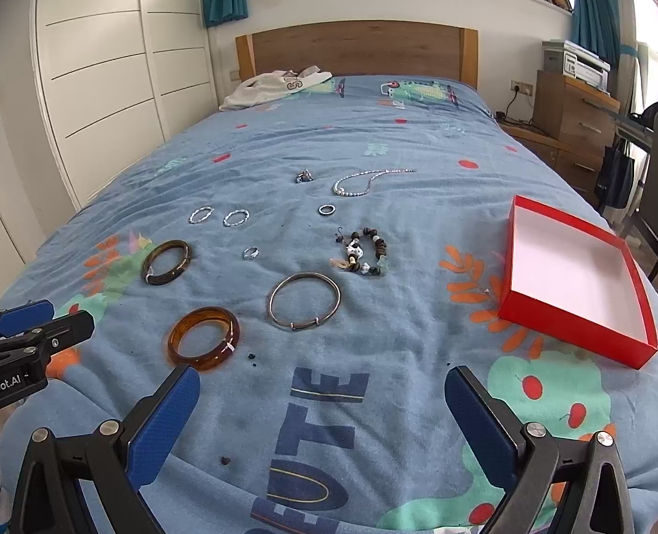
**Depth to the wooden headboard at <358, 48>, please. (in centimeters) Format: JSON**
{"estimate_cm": 141.9}

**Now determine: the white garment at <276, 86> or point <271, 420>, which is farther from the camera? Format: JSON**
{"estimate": "white garment at <276, 86>"}

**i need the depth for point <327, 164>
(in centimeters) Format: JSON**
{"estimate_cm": 52.4}

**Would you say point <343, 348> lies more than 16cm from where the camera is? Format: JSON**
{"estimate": true}

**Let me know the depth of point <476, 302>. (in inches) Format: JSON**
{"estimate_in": 10.1}

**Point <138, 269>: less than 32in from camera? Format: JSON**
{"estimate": true}

